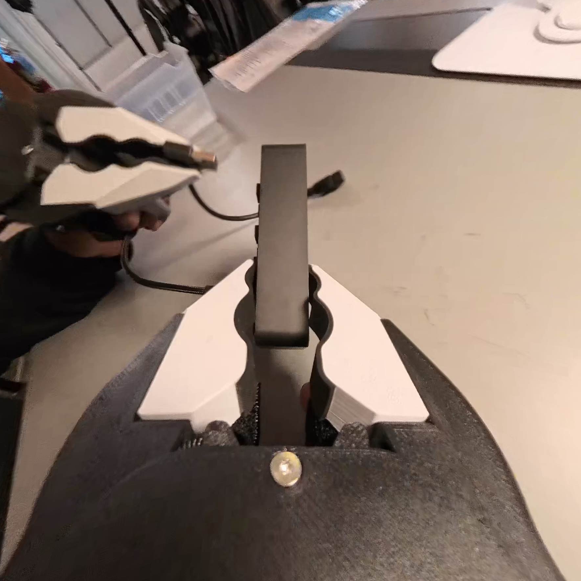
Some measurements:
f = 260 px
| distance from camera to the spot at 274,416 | 17.1 cm |
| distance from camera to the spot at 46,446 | 23.4 cm |
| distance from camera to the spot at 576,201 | 16.7 cm |
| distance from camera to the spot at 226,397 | 6.8 cm |
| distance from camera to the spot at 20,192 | 16.4 cm |
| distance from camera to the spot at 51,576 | 3.8 cm |
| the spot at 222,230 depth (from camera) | 29.8 cm |
